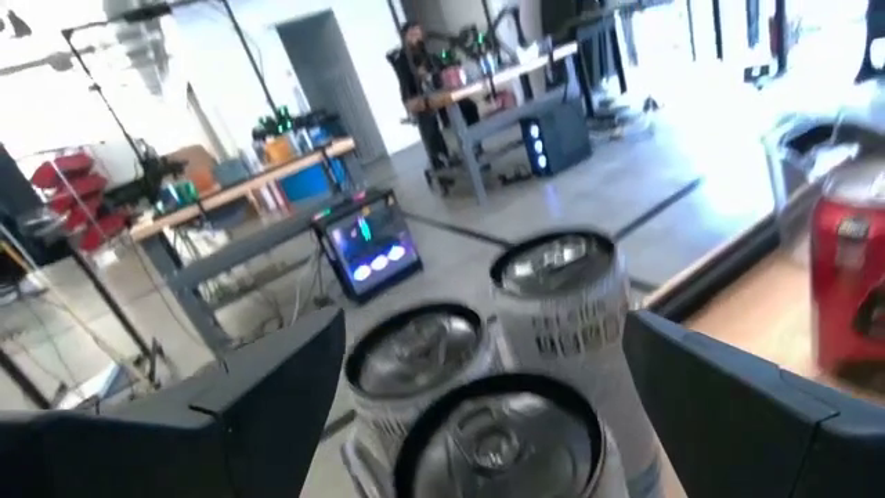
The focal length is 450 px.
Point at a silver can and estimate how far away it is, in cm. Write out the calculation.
Location: (512, 440)
Opposite edges: (410, 435), (609, 435)
Apparent span = 609 - 410 = 199 px
True span ≈ 5.1 cm
Distance from the camera = focal length · true span / apparent span = 450 · 5.1 / 199 = 11.5 cm
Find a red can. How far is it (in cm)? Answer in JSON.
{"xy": [849, 209], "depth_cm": 22.2}
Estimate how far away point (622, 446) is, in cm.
19.3
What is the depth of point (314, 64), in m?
4.39
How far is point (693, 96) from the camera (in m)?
4.01
